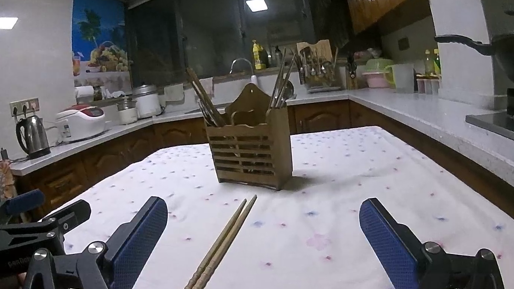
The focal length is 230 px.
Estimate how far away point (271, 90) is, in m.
1.97
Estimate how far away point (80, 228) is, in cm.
28.4
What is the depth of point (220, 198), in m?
0.39
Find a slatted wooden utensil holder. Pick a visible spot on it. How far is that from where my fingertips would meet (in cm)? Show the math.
Where the fingertips would meet: pixel (263, 195), depth ≈ 12.9 cm
Slatted wooden utensil holder: pixel (251, 149), depth ≈ 40.0 cm
Forward = object depth - fingertip depth = 40.0 - 12.9 = 27.1 cm
Right of the fingertips ≈ -1.8 cm
Down from the fingertips ≈ -0.6 cm
Total distance = sqrt(forward^2 + right^2 + down^2) = sqrt(27.1^2 + (-1.8)^2 + (-0.6)^2) = 27.2 cm
